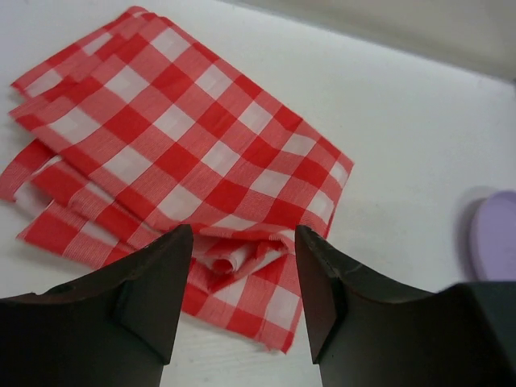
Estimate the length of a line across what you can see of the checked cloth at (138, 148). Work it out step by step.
Real span ≈ 30.0 cm
Opposite edges: (20, 96), (328, 232)
Span in the image = √((328 - 20)² + (232 - 96)²) = 337 px
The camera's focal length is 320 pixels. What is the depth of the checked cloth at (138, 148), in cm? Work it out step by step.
Distance from the camera = focal length × real span / span in the image = 320 × 30.0 / 337 = 28.5 cm
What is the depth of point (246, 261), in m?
0.24
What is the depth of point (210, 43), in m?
0.38
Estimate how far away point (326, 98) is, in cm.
42.0
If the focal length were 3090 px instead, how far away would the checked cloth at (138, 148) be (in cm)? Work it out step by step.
Distance from the camera = focal length × real span / span in the image = 3090 × 30.0 / 337 = 275.1 cm
